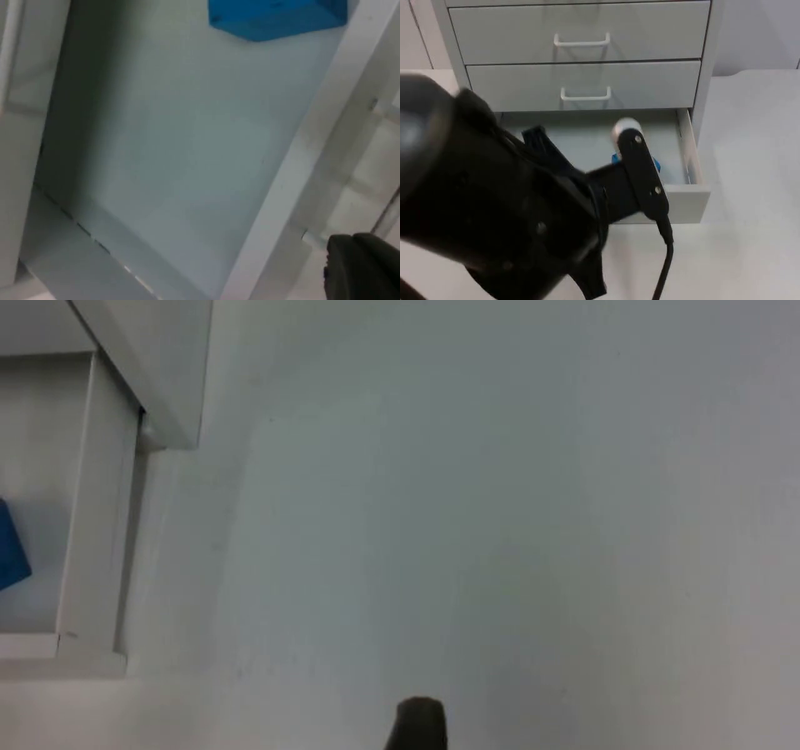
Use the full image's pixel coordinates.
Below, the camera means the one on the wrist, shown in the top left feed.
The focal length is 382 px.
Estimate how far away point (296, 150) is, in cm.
15.4
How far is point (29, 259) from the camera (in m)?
0.269
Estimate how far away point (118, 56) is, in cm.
29.5
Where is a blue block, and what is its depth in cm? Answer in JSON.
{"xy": [275, 13], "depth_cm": 17.0}
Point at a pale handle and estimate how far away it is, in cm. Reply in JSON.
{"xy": [390, 212], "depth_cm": 18.4}
